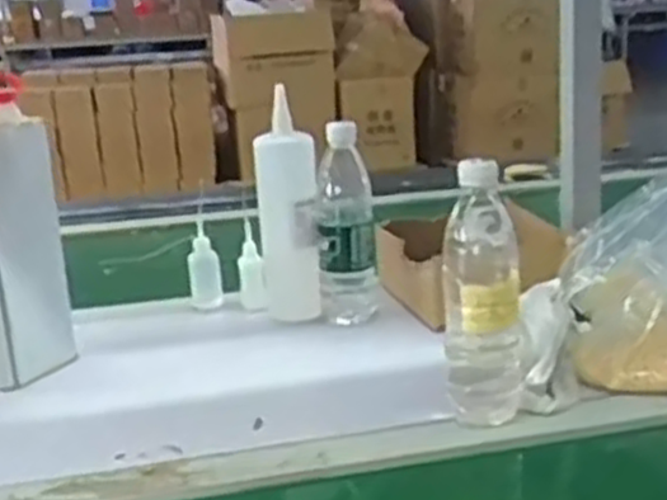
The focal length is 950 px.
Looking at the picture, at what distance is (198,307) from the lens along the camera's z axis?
1148mm

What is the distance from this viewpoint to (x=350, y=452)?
0.79 metres

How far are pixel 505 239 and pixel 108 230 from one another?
0.92 metres

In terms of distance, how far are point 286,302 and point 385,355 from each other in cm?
13.5

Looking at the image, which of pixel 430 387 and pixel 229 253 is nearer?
pixel 430 387

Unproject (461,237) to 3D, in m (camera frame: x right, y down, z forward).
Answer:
(0.104, -0.010, 0.770)

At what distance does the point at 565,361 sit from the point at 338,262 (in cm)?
28.1

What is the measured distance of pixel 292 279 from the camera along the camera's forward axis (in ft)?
3.58

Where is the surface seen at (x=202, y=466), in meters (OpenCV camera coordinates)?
(-0.106, 0.176, 0.776)

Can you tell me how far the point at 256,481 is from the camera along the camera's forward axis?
76.4 cm

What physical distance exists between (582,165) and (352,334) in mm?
374

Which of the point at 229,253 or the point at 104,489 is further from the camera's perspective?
the point at 229,253

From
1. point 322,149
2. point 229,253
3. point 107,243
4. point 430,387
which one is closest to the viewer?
point 430,387

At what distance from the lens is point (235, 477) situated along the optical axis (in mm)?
758

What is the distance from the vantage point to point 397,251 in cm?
109.5

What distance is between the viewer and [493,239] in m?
0.76

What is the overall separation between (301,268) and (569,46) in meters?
0.43

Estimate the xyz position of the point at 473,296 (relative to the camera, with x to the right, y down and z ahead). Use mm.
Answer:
(114, 38, 771)

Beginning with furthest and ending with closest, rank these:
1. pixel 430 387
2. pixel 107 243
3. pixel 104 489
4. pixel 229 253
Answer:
pixel 107 243 → pixel 229 253 → pixel 430 387 → pixel 104 489

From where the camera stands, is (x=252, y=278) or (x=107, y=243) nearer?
(x=252, y=278)

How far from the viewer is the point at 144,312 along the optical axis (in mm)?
1120

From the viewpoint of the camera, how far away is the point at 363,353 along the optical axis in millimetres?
1059

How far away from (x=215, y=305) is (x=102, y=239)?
44.9 centimetres
